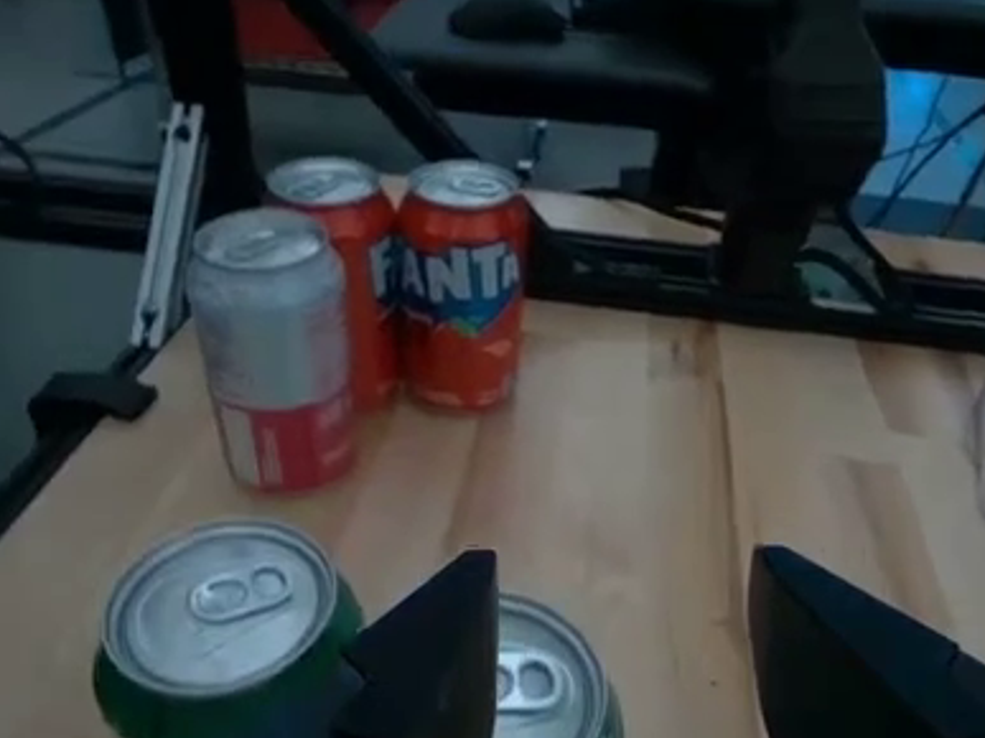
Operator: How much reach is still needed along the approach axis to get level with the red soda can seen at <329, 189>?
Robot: 31.5 centimetres.
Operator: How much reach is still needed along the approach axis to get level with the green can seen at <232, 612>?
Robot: 7.4 centimetres.
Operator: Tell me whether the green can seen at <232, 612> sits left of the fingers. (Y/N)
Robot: Y.
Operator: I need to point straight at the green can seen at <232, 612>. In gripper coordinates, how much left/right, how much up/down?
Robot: Left by 8.1 centimetres, down by 5.2 centimetres.
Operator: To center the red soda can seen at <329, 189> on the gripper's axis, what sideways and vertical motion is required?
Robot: Left by 10.6 centimetres, up by 2.9 centimetres.
